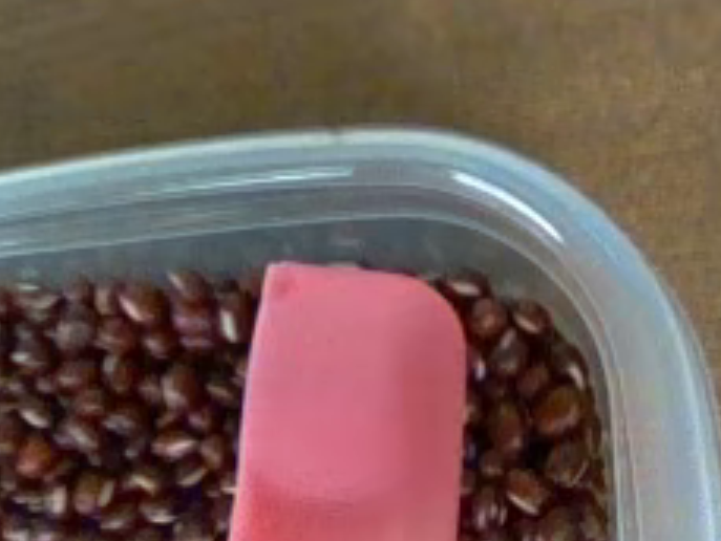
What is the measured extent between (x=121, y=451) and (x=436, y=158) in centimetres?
7.6

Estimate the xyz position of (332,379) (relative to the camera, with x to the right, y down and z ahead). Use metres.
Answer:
(-0.004, 0.014, 0.134)

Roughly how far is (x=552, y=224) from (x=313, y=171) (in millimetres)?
33

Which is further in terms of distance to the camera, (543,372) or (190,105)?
(190,105)

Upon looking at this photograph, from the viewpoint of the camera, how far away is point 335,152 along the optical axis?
14.0 cm

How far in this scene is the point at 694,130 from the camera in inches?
8.05

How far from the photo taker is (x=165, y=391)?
0.167m

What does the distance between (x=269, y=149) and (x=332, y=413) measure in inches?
1.50

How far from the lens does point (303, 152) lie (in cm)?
14.2

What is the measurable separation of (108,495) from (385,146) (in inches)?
3.03

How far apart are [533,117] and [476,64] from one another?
18mm

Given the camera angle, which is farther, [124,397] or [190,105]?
[190,105]

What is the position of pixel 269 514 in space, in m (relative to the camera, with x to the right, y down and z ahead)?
(-0.012, 0.030, 0.125)

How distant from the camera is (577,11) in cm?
21.7

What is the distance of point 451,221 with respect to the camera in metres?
0.143

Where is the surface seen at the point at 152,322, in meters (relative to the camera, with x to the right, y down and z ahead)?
(-0.035, 0.009, 0.169)

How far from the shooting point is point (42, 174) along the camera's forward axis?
0.502 feet

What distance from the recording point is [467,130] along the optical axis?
8.54 inches

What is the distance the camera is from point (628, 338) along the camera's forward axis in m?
0.125

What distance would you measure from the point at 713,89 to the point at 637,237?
0.105ft
